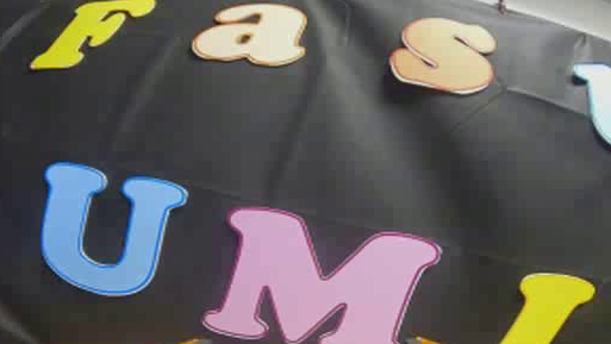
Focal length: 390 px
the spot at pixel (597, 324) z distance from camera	56.5 cm
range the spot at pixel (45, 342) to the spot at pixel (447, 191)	99.7 cm
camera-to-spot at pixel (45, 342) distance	65.8 cm
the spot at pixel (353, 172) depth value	77.0 cm
